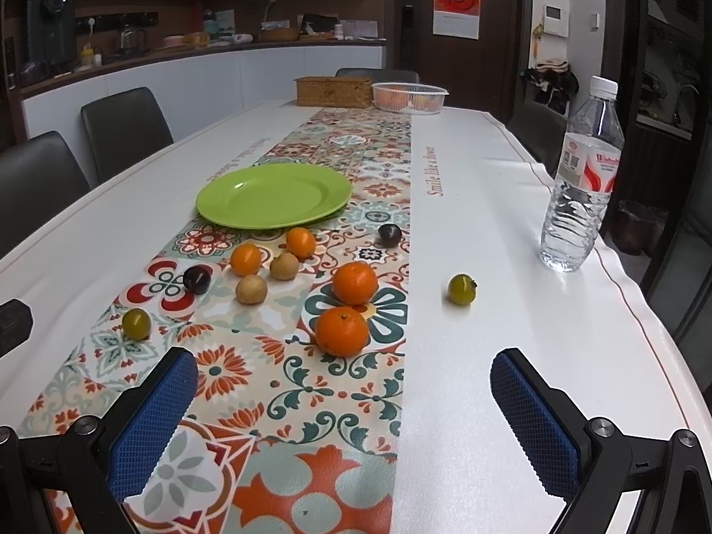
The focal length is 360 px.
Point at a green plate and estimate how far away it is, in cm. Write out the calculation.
Pixel: (269, 196)
Endpoints: (196, 202), (350, 190)
Size in the image = √((350 - 196)² + (202 - 190)²) = 154 px
True size ≈ 21.9 cm
Depth = focal length · true size / size in the image = 360 · 21.9 / 154 = 51.2 cm
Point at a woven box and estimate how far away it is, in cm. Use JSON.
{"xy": [315, 91], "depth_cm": 115.7}
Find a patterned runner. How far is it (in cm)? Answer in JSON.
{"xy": [269, 486], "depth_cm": 17.6}
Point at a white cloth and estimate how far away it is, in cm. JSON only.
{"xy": [472, 509], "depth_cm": 16.0}
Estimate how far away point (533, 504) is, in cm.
15.5
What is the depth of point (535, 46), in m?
1.888
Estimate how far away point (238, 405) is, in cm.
22.7
